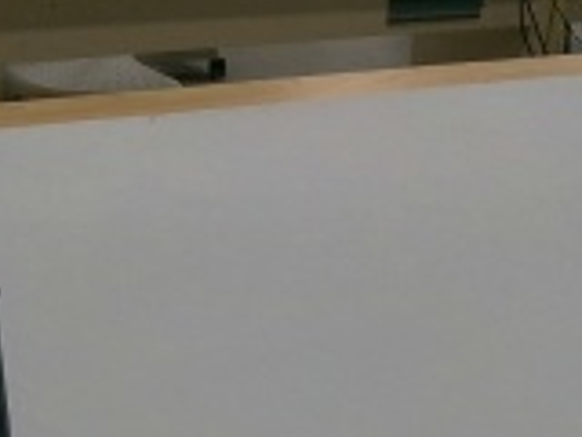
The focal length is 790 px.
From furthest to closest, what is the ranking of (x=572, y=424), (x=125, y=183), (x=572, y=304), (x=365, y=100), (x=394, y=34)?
(x=394, y=34)
(x=365, y=100)
(x=125, y=183)
(x=572, y=304)
(x=572, y=424)

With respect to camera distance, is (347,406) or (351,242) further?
(351,242)

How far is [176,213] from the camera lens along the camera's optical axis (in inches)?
13.43

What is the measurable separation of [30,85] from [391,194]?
49.19 inches

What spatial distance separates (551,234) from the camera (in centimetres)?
33.4

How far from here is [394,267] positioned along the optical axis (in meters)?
0.31

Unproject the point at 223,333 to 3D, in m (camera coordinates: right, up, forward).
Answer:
(-0.023, -0.039, 0.268)

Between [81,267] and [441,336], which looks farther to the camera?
[81,267]

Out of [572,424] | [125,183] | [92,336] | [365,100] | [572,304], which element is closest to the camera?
[572,424]

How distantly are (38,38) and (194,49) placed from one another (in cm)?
28.5

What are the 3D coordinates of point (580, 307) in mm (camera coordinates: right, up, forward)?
(105, -33, 287)

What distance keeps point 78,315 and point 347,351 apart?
0.312ft

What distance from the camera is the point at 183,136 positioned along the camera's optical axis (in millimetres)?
414

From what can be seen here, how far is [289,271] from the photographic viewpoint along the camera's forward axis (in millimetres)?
303

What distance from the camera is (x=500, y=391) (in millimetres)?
246

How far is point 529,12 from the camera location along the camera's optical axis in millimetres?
1701

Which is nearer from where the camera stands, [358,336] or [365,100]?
[358,336]

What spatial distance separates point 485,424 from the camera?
0.23m

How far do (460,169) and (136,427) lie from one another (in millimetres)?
221

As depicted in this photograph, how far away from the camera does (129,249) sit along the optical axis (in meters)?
0.31

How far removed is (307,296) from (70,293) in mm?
87

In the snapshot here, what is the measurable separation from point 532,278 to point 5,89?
4.349 ft

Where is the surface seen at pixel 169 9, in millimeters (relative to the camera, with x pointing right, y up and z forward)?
(-224, 381, 1465)
